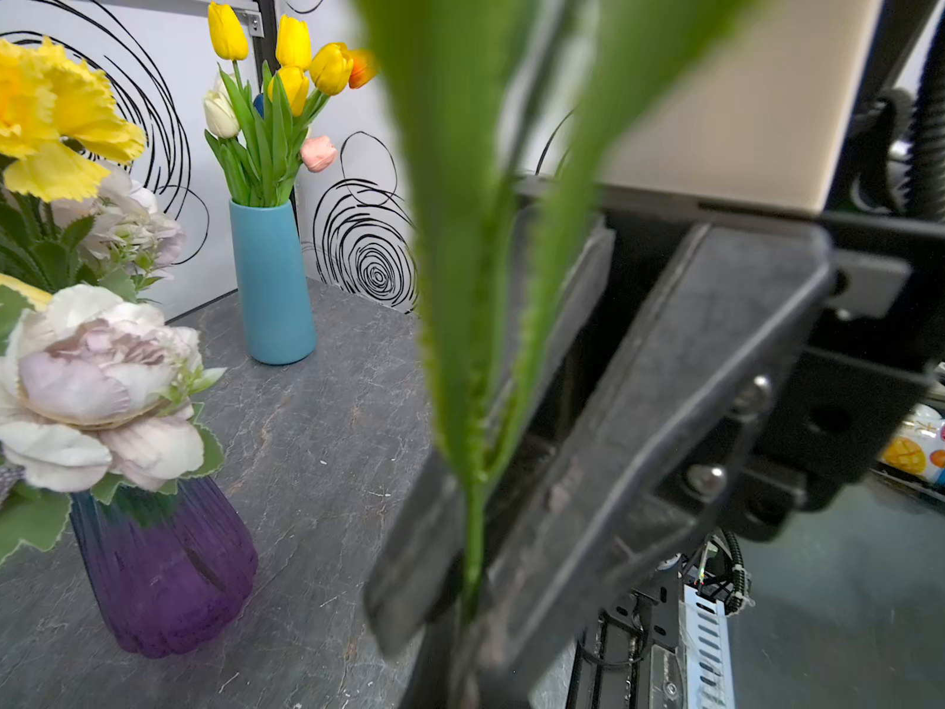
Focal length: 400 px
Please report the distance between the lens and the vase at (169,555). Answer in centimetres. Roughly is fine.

27

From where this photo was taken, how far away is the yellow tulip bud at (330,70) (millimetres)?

367

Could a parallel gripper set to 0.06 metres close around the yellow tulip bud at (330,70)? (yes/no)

yes

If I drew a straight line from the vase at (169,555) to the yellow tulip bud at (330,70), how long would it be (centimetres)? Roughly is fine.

40

